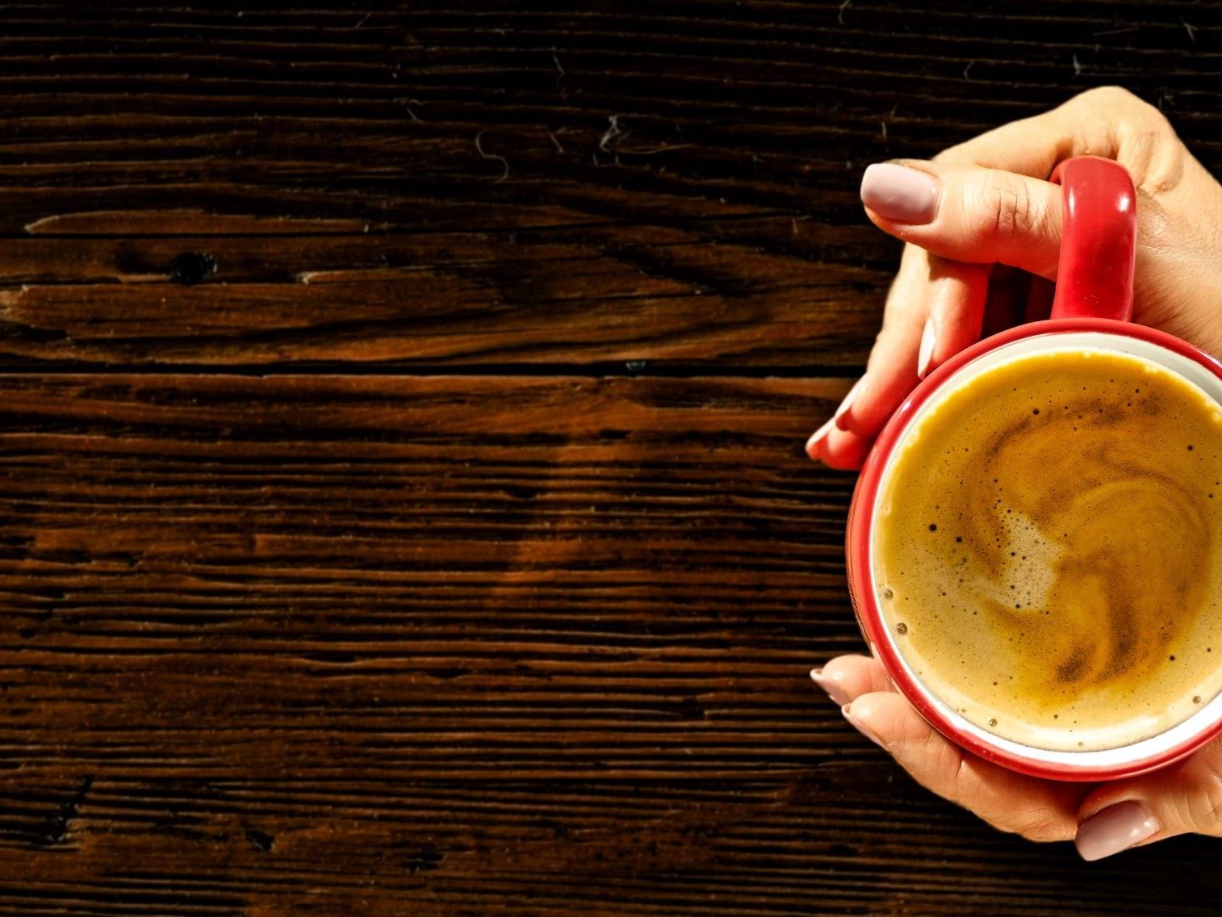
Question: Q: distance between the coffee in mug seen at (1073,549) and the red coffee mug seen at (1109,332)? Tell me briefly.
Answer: Estimated: 4.6 cm.

